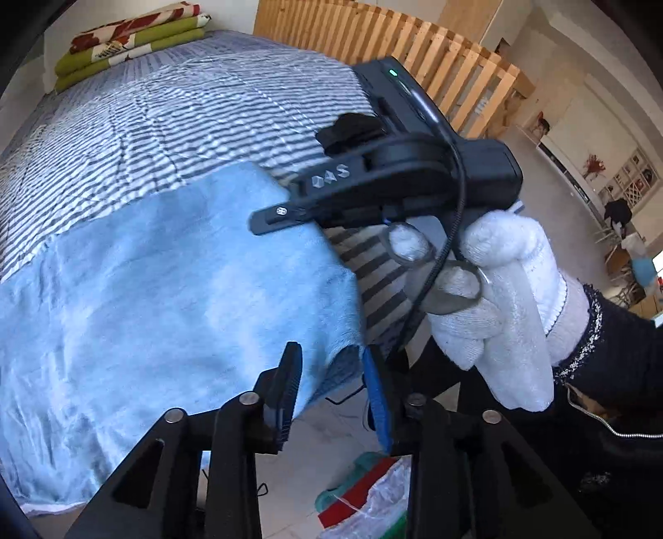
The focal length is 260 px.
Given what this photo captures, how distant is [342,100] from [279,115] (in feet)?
0.564

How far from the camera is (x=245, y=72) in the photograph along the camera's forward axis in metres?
0.470

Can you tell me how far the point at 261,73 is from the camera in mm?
479

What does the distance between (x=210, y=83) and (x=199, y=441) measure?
664mm

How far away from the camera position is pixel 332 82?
0.508 m

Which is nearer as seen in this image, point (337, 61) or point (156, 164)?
point (156, 164)

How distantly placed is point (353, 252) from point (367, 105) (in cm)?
40.8

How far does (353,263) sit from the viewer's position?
0.883 ft

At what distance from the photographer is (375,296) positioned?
0.259 m

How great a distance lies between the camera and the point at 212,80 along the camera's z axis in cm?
42.7

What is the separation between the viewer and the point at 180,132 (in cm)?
31.2

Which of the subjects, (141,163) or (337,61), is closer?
(141,163)

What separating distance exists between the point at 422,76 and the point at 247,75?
439 millimetres

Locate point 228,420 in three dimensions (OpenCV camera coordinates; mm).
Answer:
(-31, 42, 64)

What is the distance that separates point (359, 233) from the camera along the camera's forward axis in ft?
0.951

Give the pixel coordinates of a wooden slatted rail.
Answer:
(434, 63)

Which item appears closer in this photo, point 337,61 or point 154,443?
point 154,443

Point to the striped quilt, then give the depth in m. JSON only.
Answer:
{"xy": [186, 116], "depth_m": 0.338}

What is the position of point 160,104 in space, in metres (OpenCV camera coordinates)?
(-0.357, -0.365, 0.347)
